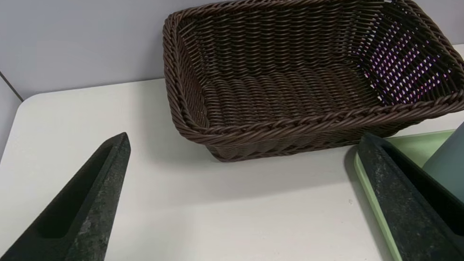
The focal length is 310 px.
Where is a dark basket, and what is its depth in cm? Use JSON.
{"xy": [314, 72], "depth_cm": 43.5}
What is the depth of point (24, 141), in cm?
39.9
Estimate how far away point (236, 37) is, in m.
0.393
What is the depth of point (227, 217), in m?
0.329
